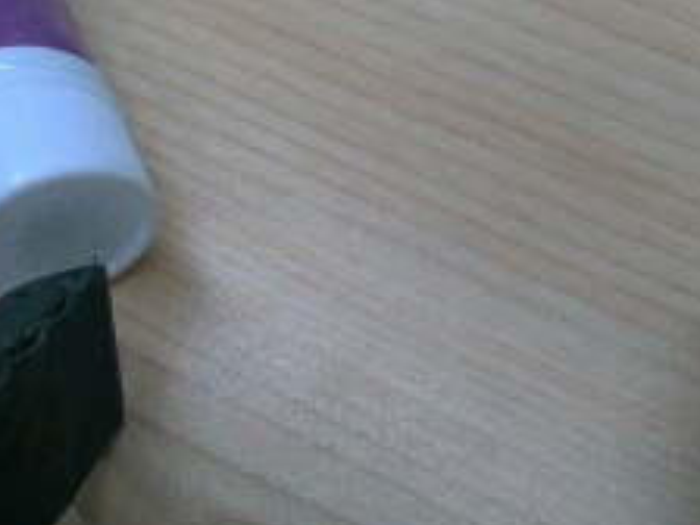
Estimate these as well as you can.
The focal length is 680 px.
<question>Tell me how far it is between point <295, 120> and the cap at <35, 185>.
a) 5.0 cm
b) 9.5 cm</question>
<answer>a) 5.0 cm</answer>
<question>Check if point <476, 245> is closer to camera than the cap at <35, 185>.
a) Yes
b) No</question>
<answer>b) No</answer>
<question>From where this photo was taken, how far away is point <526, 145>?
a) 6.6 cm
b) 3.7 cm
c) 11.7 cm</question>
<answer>c) 11.7 cm</answer>
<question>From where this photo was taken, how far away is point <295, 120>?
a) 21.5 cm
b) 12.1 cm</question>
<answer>b) 12.1 cm</answer>
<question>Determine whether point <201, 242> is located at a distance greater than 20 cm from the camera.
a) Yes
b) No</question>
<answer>b) No</answer>
